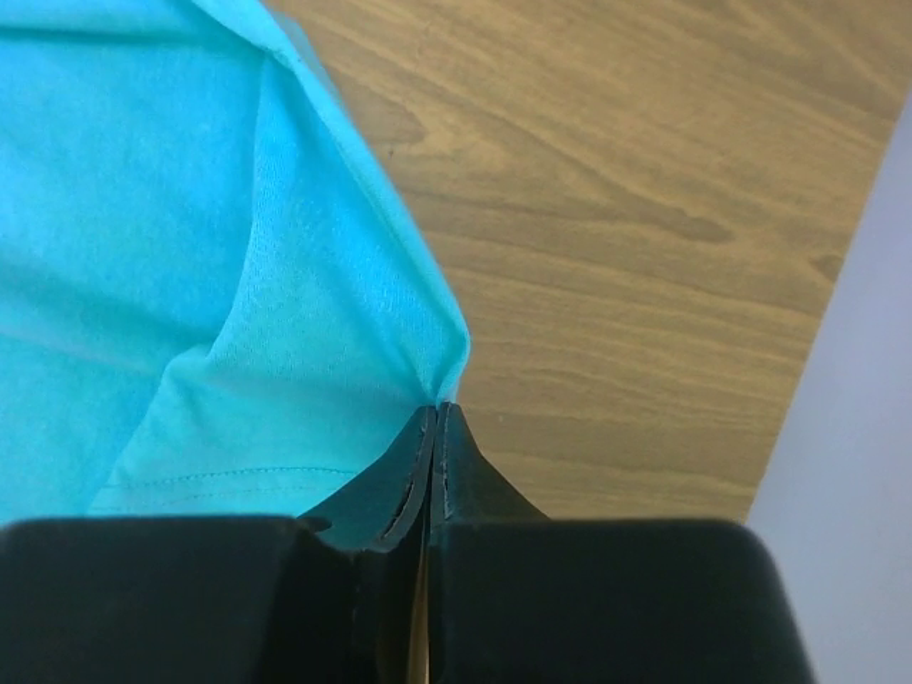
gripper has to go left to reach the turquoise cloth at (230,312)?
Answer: yes
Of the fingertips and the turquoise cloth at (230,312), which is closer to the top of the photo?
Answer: the turquoise cloth at (230,312)
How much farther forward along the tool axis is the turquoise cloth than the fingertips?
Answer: 30 millimeters
